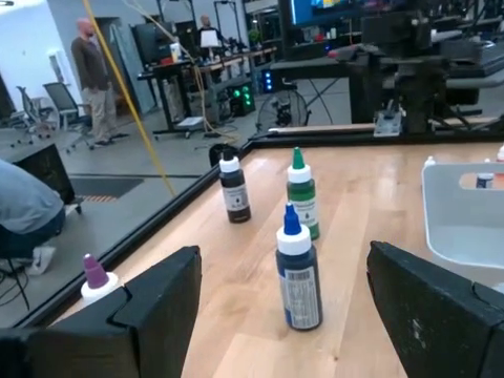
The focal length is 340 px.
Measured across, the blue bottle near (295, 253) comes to 33 mm.
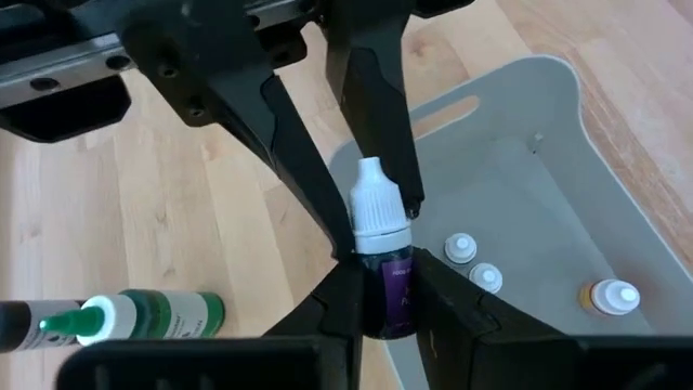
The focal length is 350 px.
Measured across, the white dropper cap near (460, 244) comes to 19 mm.
